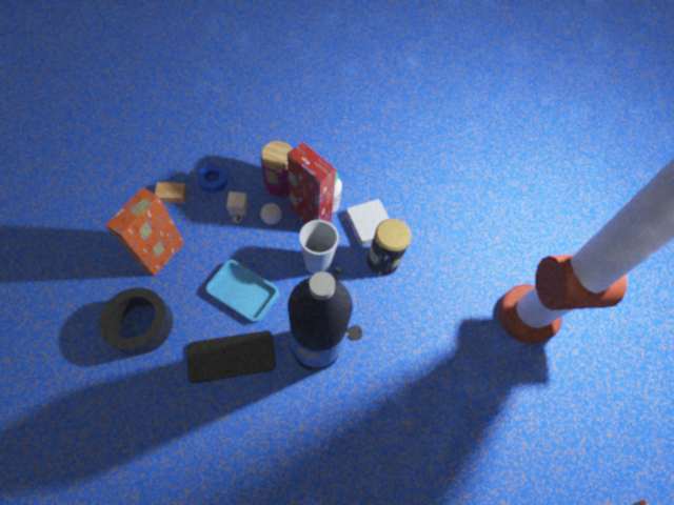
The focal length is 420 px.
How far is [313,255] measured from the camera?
73.8cm

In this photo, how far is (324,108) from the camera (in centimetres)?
103.5

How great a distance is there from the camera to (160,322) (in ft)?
2.376

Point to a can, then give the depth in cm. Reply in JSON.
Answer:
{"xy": [389, 246], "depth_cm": 73.6}

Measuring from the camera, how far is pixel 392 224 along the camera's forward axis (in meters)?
0.757

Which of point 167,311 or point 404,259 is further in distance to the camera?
point 404,259

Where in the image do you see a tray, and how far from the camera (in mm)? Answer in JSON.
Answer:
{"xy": [243, 290], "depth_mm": 807}

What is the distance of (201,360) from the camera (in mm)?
739

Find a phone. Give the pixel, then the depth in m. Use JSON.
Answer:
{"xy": [231, 357], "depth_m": 0.745}

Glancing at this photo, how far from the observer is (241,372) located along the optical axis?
0.734 meters

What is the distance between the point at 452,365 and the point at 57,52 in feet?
3.944

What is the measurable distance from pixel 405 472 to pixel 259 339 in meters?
0.335

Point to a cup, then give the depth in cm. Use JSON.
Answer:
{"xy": [318, 242], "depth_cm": 81.9}

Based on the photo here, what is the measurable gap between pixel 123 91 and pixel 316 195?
620mm

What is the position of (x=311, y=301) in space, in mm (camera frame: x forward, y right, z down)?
(513, -32, 60)

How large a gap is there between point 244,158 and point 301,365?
486 mm

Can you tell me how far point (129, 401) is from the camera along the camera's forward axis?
0.709m

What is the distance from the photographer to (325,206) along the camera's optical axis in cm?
80.3

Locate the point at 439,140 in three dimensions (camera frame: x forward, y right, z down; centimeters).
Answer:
(101.4, 24.9, -27.2)

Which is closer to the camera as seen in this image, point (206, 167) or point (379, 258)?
point (379, 258)

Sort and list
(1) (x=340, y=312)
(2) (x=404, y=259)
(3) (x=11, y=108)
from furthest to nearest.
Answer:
(3) (x=11, y=108) → (2) (x=404, y=259) → (1) (x=340, y=312)
